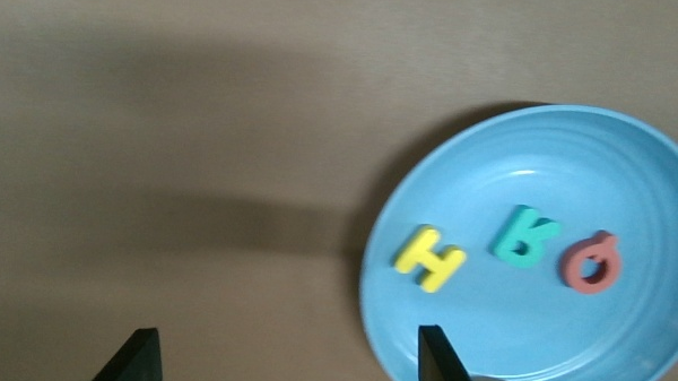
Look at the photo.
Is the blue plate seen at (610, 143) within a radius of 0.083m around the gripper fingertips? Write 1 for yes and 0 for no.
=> 0
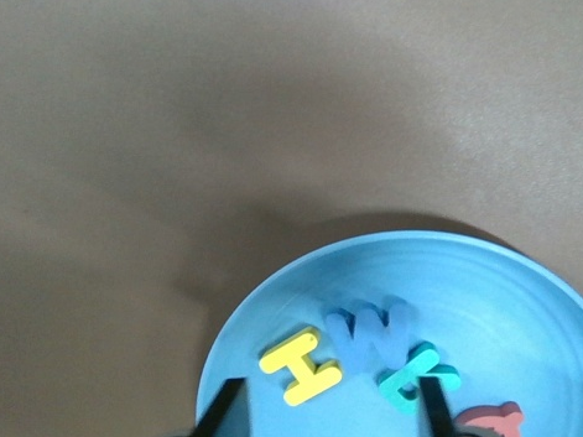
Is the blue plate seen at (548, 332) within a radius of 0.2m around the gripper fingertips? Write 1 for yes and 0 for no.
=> 1
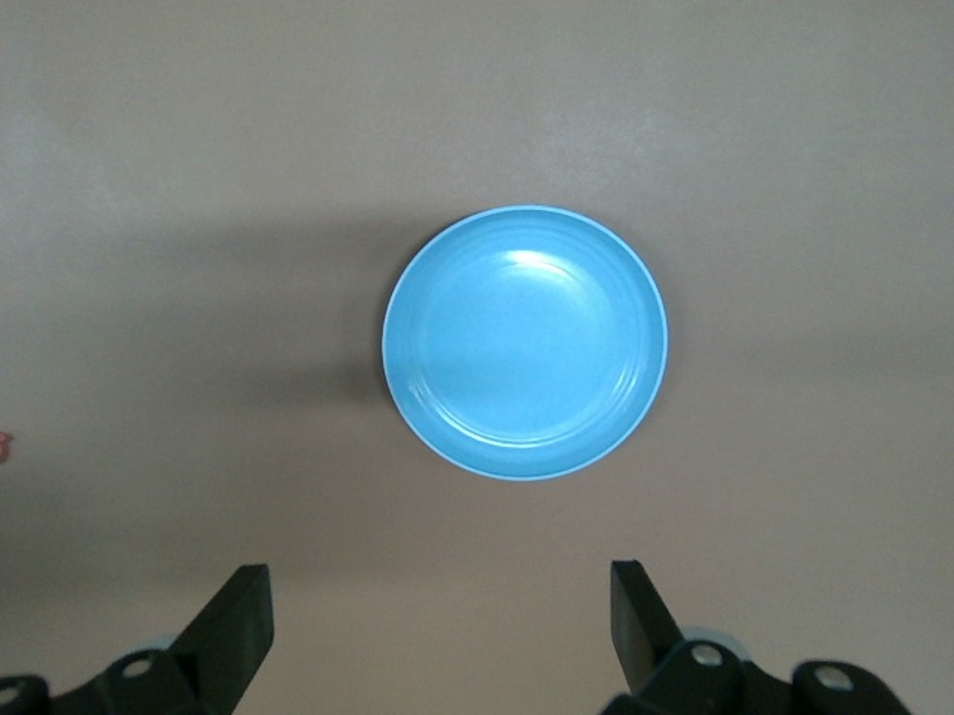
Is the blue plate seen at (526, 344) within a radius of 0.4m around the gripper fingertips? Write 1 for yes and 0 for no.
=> 1
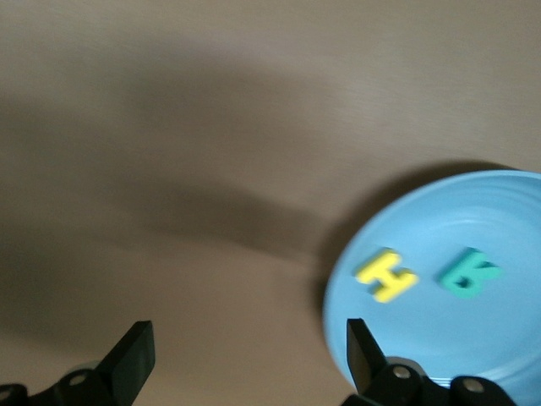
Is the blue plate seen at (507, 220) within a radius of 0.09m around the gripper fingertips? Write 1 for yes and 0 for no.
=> 0
